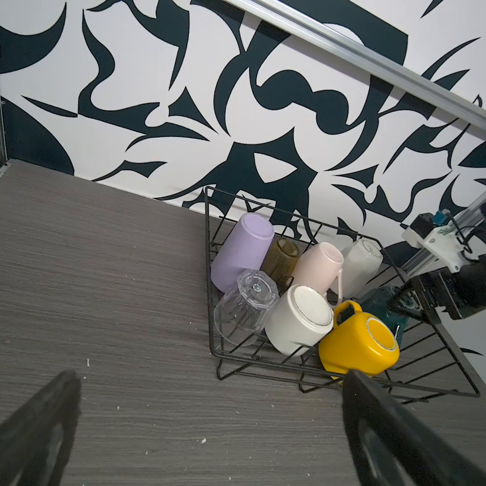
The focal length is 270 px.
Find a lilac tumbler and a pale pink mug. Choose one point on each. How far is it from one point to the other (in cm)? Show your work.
Lilac tumbler: pixel (248, 241), depth ≈ 43.3 cm
Pale pink mug: pixel (318, 269), depth ≈ 51.5 cm
Difference in the image plane ≈ 15.4 cm
Depth difference = 51.5 − 43.3 = 8.2 cm
Total distance = √(difference in the image plane² + depth difference²) = √(15.4² + 8.2²) = 17.4 cm
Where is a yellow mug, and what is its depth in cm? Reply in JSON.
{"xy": [361, 345], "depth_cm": 43.3}
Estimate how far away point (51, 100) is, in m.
0.543
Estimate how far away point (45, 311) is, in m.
0.389
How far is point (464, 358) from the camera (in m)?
0.662
